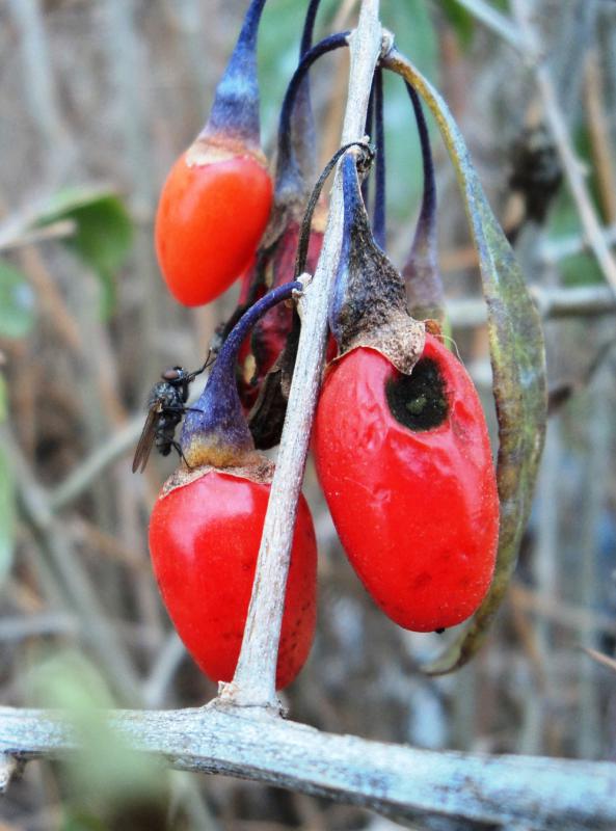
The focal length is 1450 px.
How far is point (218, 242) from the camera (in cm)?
8.7
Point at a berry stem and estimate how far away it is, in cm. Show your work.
Position in the image: (425, 236)
Endpoints: (406, 82), (425, 317)
Size in the image = sqrt((425 - 406)^2 + (317 - 82)^2) = 236 px
Actual size ≈ 1.4 cm
Depth = focal length * actual size / size in the image = 1450 * 1.4 / 236 = 8.6 cm
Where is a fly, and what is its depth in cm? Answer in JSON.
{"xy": [165, 413], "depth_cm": 9.9}
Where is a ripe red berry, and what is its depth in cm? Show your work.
Position in the image: (228, 525)
Endpoints: (231, 677), (237, 322)
Size in the image = sqrt((237 - 231)^2 + (677 - 322)^2) = 355 px
Actual size ≈ 1.9 cm
Depth = focal length * actual size / size in the image = 1450 * 1.9 / 355 = 7.8 cm
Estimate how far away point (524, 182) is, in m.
0.124
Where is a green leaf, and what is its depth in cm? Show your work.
Position in the image: (509, 367)
Endpoints: (395, 50), (478, 647)
Size in the image = sqrt((478 - 395)^2 + (647 - 50)^2) = 603 px
Actual size ≈ 3.3 cm
Depth = focal length * actual size / size in the image = 1450 * 3.3 / 603 = 7.9 cm
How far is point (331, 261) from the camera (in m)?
0.077
